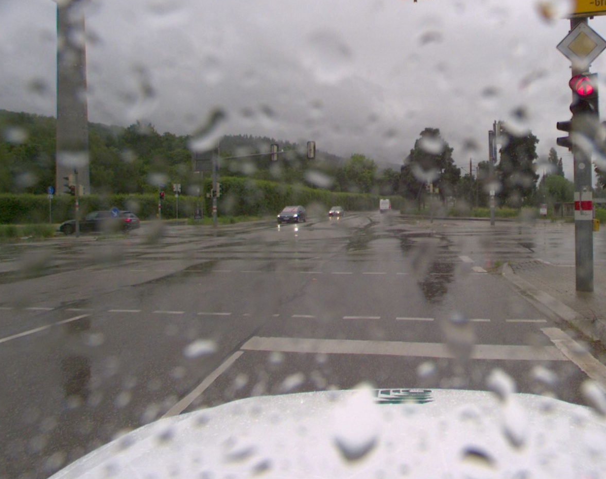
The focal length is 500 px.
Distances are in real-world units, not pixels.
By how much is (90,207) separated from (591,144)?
1942 inches

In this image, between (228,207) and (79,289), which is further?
(228,207)

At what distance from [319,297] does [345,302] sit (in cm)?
55

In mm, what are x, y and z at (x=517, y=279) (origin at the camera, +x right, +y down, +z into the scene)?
(3991, 735, 8796)

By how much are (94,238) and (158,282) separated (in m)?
19.1

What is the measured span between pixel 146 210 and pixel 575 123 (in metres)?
50.1

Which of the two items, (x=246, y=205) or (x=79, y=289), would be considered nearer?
(x=79, y=289)

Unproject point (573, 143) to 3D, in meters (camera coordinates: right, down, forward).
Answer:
(4.30, -1.48, 7.23)

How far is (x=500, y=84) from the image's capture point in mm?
7809

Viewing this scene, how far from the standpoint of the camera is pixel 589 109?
22.9ft

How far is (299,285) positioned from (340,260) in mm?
3775

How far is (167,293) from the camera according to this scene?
8.90 m

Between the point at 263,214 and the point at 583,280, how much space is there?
48.7m

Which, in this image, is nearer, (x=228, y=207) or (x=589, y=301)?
(x=589, y=301)

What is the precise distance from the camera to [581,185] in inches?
292

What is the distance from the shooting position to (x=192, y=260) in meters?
14.3

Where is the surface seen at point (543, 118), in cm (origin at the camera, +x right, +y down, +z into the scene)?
(404, -200, 770)

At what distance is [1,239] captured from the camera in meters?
28.9

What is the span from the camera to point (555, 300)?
695 centimetres

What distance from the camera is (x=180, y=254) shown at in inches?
644

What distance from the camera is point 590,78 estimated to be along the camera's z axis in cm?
719

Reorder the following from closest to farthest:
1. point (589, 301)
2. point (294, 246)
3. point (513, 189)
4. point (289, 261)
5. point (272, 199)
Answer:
point (589, 301) → point (289, 261) → point (294, 246) → point (513, 189) → point (272, 199)

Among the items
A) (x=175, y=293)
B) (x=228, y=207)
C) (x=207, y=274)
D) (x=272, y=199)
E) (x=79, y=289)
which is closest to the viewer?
(x=175, y=293)
